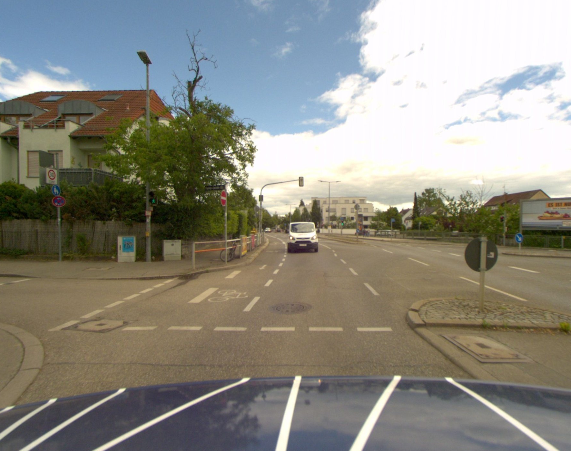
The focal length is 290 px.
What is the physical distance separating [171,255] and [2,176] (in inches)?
452

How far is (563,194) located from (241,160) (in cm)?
2871

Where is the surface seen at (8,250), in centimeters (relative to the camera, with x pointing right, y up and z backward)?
(-1115, -101, -1243)

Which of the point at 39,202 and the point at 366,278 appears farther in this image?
the point at 39,202

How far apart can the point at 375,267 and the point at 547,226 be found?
80.7ft

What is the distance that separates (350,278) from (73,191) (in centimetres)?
1218

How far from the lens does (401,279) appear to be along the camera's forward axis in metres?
8.21

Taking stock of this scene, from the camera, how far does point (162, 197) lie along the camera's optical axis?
42.0ft

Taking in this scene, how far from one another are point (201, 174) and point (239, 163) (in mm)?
2081

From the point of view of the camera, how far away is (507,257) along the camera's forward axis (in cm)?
1400

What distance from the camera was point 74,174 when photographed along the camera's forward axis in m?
14.2

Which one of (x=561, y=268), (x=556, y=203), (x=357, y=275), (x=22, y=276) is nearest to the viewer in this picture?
(x=357, y=275)

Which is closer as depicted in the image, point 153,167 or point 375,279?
point 375,279

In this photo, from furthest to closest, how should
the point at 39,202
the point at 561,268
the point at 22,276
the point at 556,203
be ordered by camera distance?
the point at 556,203 > the point at 39,202 > the point at 561,268 > the point at 22,276

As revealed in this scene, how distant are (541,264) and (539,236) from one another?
17.9m

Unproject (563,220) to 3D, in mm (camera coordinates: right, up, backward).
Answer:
(24194, 477, -24351)

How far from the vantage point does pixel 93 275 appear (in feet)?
33.0

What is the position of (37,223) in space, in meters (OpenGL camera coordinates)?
(-9.94, 0.09, -12.31)

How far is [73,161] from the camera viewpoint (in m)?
16.2

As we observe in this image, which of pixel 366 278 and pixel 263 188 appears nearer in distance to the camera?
pixel 366 278

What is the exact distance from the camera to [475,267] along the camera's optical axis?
4788 mm

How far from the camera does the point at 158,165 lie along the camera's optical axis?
12570 mm

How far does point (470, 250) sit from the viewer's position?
4.77m
